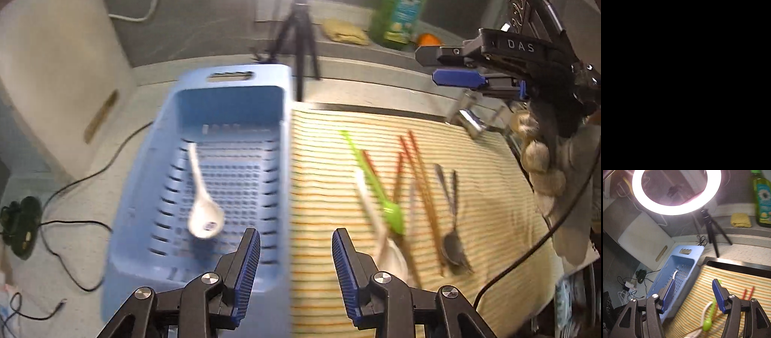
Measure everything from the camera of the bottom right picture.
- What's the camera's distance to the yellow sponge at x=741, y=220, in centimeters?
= 24.8
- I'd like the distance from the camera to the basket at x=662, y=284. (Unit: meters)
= 0.373
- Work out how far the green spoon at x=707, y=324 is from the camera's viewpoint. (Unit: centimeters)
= 15.3
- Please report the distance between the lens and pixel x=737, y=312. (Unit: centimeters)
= 4.5
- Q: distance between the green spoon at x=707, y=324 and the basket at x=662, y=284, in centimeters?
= 29.0
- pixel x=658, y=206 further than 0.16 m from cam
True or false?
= true
